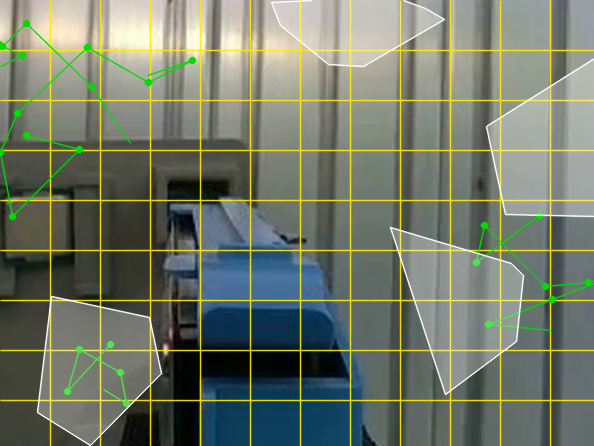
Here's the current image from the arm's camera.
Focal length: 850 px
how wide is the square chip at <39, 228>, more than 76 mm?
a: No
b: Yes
a
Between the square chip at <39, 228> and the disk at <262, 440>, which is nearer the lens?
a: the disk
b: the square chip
a
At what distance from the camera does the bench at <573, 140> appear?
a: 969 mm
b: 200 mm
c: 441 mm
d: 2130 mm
c
